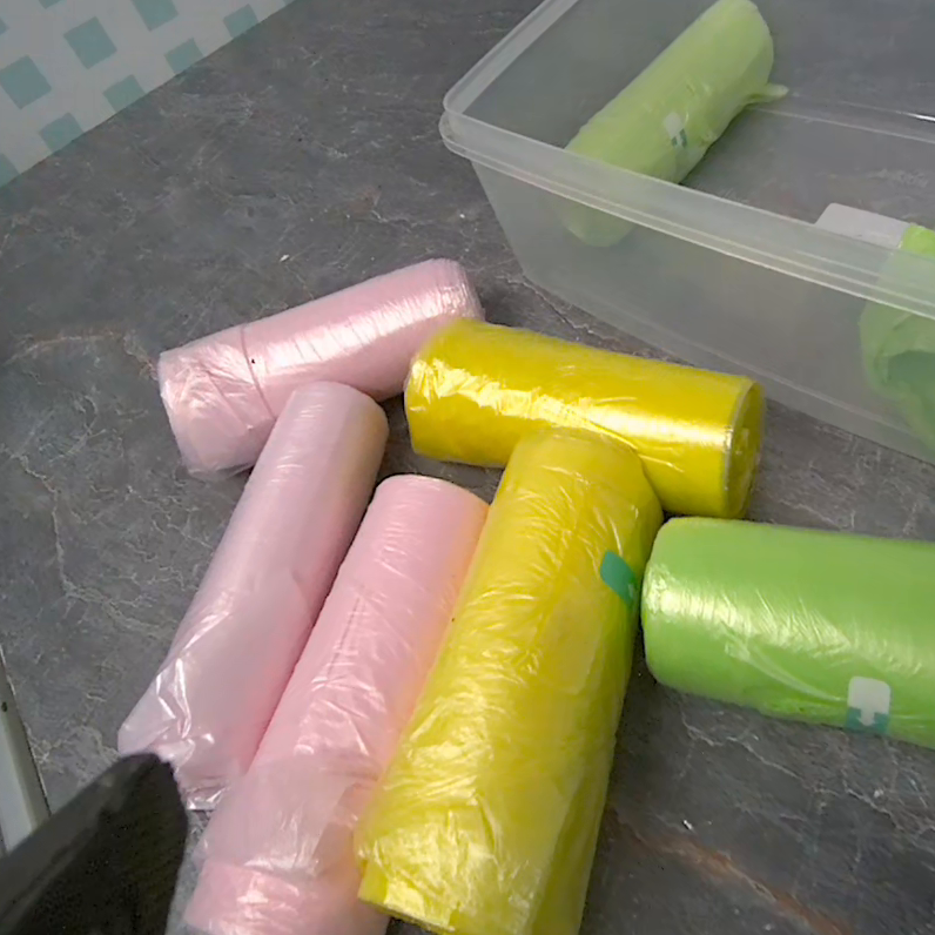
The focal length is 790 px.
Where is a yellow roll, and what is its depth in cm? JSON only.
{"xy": [482, 820], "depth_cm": 19.3}
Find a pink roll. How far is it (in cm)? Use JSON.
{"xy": [349, 336], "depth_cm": 33.8}
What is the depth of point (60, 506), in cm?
37.4
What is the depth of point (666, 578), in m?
0.231
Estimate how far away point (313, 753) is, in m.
0.222
